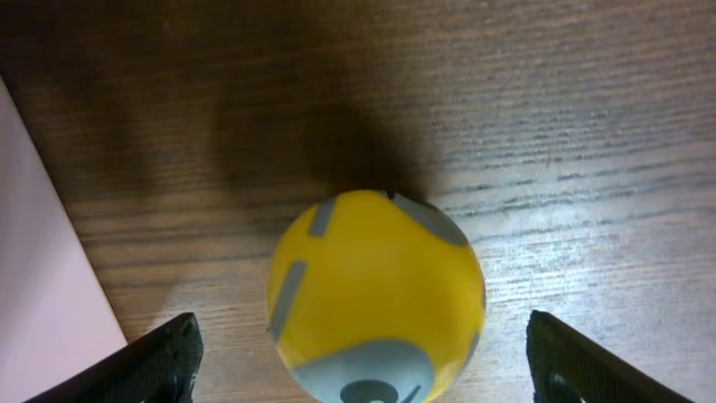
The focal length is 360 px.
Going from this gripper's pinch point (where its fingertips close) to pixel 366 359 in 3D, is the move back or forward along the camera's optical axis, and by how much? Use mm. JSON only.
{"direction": "back", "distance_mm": 17}

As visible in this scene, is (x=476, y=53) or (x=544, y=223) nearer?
(x=476, y=53)

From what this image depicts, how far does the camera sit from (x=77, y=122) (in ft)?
0.360

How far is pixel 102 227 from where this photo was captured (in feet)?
0.411

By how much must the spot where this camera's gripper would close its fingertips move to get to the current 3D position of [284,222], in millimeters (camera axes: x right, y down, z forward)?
(-24, -27, 29)

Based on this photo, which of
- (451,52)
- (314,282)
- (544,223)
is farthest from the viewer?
(544,223)

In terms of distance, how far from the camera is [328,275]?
0.079 meters

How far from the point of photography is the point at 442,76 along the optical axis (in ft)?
0.341

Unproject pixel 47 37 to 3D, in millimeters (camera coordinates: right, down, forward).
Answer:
(-85, -45, 100)

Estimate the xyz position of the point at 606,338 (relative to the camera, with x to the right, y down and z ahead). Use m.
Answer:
(0.102, 0.056, 0.146)

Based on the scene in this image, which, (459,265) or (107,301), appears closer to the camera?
(459,265)

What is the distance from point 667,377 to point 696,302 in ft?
0.135

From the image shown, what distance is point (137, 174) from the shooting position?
0.117 meters

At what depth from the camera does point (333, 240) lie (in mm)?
82

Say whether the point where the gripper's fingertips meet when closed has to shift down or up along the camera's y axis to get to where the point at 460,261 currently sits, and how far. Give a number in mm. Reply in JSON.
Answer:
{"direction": "up", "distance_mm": 20}

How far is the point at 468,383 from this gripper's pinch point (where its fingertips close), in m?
0.092

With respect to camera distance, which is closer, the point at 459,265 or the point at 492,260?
the point at 459,265

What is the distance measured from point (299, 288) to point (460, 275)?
0.037 m

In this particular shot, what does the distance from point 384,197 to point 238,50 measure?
5.8 centimetres

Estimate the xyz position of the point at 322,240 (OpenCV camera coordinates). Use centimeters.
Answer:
(-0.7, 0.9, 8.3)

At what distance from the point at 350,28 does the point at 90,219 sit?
10.8 centimetres

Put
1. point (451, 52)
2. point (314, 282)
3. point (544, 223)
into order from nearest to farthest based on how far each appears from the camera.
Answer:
point (314, 282), point (451, 52), point (544, 223)

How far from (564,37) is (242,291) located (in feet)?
0.437

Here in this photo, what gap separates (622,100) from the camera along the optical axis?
106 mm

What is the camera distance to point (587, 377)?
7.0 centimetres

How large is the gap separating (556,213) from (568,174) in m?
0.014

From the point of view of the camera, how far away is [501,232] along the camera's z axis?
0.411 feet
